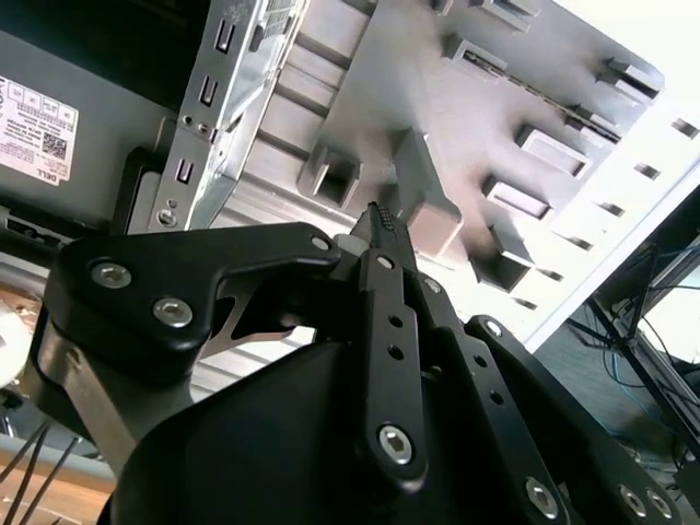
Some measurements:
The real-world distance between the point at (x=287, y=395) and the point at (x=65, y=380) is approximately 44 mm.
A string stretched from the point at (x=581, y=270) to the point at (x=335, y=163) would measure 261 mm.
Of the point at (x=287, y=395) and the point at (x=358, y=210), the lower depth value goes to the point at (x=287, y=395).
The point at (x=581, y=270) sits 416 mm from the camera.
The straight-line distance between the point at (x=147, y=261) and the point at (x=358, y=210) is 304 mm.
As for the point at (x=335, y=163) and the point at (x=147, y=261), the farther away is the point at (x=335, y=163).
The point at (x=505, y=268) is at a depth of 389 mm.
